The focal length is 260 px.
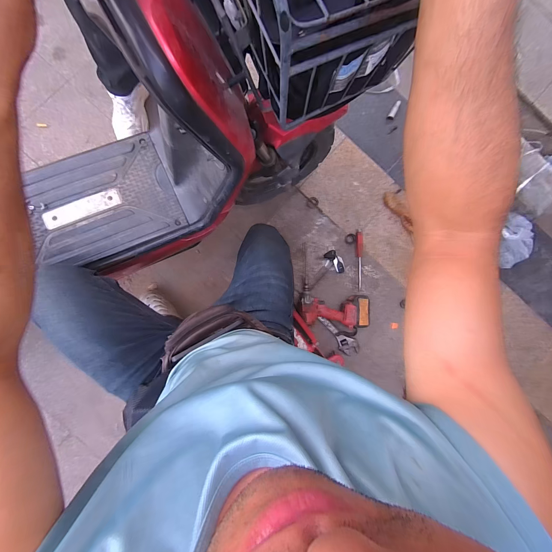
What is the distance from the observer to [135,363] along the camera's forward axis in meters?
0.54

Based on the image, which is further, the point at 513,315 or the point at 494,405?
the point at 513,315

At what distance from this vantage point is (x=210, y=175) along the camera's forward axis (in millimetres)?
545

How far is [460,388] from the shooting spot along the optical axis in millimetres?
223

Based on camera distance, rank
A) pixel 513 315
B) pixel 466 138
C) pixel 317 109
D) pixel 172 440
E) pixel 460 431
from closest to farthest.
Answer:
pixel 460 431, pixel 466 138, pixel 172 440, pixel 317 109, pixel 513 315

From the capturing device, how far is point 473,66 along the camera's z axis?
213mm

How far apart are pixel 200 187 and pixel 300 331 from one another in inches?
22.55

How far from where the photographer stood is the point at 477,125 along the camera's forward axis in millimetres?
233

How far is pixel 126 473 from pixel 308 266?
855 millimetres

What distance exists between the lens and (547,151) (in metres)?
1.03

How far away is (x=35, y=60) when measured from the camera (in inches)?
37.08

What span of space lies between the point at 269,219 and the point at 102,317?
0.65 meters

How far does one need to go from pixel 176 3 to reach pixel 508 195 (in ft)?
1.30

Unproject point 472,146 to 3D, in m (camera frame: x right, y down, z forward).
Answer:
(0.177, -0.118, 0.241)

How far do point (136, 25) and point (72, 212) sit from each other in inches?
19.57

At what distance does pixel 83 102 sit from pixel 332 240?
1073 millimetres

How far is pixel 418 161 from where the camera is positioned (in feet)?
0.91

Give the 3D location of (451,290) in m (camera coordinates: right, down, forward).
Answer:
(0.168, 0.014, 0.256)

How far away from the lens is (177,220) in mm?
656

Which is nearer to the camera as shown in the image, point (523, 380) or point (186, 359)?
point (186, 359)

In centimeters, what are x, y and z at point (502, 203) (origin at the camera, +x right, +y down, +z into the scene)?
(21.8, -7.0, 25.8)

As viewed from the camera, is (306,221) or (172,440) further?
(306,221)

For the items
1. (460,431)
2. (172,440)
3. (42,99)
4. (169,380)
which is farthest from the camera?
(42,99)
